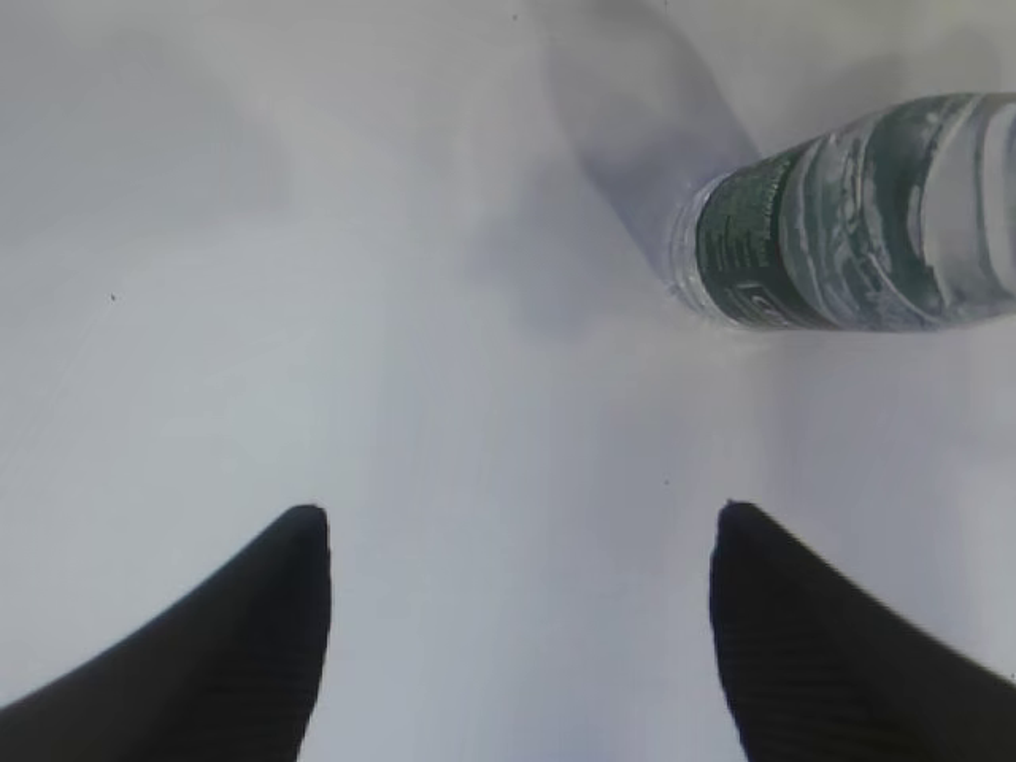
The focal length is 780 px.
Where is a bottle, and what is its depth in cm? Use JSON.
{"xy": [877, 226], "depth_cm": 18.1}
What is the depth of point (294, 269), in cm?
26.2
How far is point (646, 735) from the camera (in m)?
0.292
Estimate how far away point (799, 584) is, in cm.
9.2
